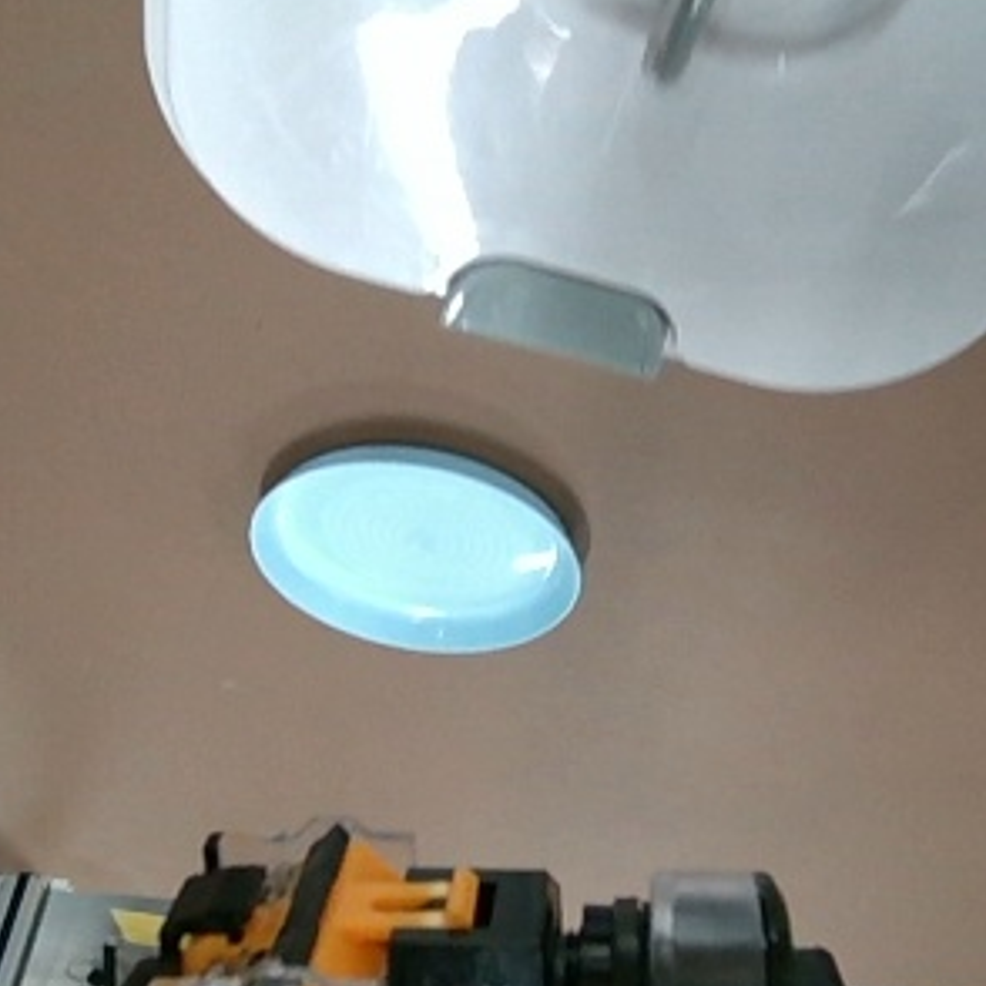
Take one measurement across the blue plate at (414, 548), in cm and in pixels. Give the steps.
True size ≈ 18.1 cm
Opposite edges: (253, 550), (575, 550)
Apparent size = 575 - 253 = 322 px
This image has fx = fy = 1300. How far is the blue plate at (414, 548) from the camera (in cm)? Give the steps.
Distance from the camera = focal length × true size / apparent size = 1300 × 18.1 / 322 = 73.1 cm
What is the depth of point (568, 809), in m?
1.016
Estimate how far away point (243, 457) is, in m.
0.688
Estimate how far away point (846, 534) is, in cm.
69.1
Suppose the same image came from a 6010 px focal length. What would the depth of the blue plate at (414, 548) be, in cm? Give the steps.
Distance from the camera = focal length × true size / apparent size = 6010 × 18.1 / 322 = 337.8 cm
